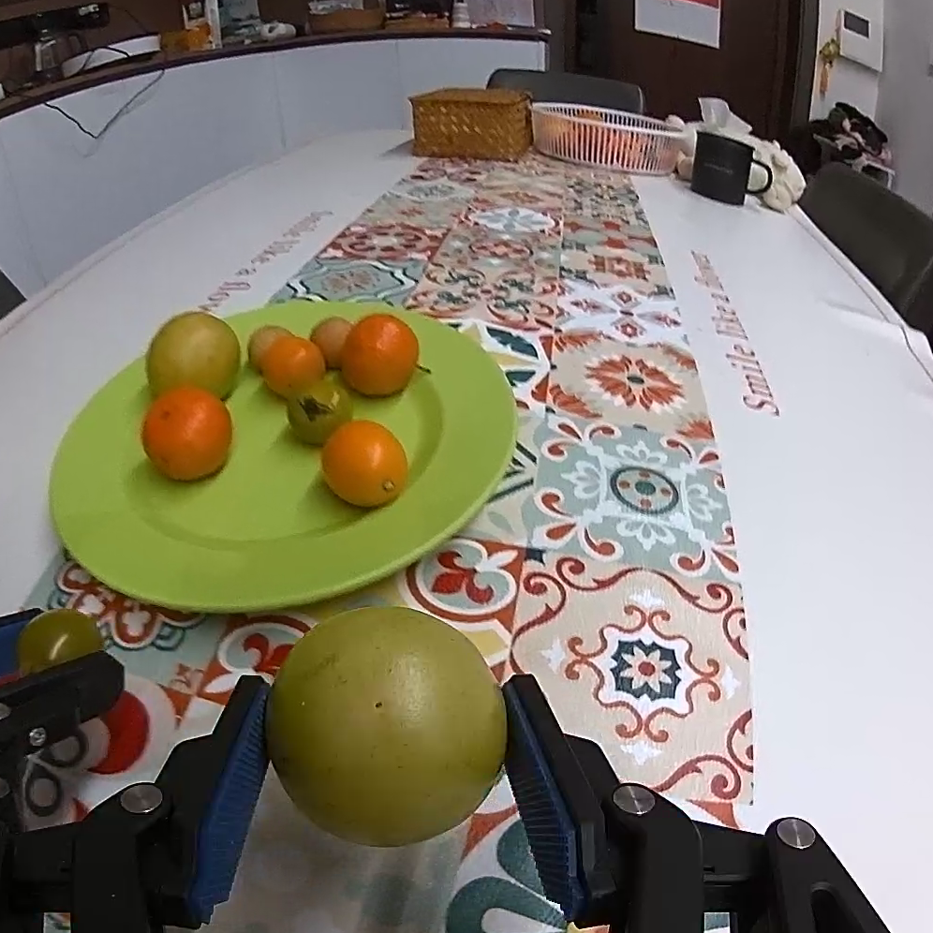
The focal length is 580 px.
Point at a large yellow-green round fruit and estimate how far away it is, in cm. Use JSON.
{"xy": [385, 723], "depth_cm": 9.2}
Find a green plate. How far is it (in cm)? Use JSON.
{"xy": [210, 545], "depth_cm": 21.4}
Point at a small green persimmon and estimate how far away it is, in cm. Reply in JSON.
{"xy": [60, 639], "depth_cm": 14.0}
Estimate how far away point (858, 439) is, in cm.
25.6
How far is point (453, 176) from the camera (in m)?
0.610
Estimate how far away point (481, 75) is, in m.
1.339
